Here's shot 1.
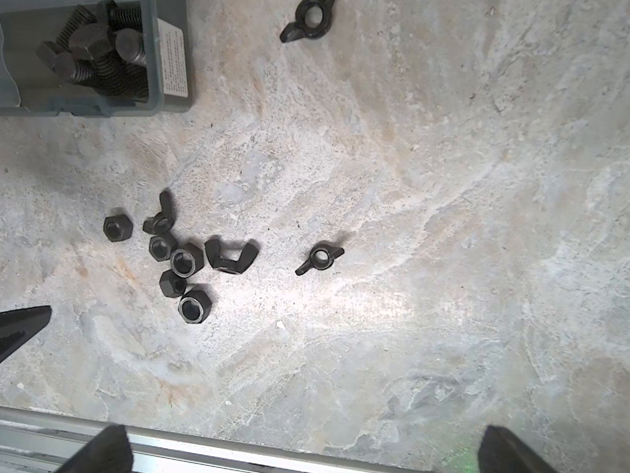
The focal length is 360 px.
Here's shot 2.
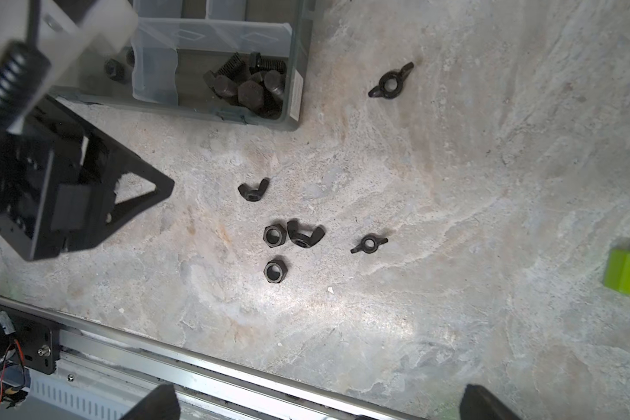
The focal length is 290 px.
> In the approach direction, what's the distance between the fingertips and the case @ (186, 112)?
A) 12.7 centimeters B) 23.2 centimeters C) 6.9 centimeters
B
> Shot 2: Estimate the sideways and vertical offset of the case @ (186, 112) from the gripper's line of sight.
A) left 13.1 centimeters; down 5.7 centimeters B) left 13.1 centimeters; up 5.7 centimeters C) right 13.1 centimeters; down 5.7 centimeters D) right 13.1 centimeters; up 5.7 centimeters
B
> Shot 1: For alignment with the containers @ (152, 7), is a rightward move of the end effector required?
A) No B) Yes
A
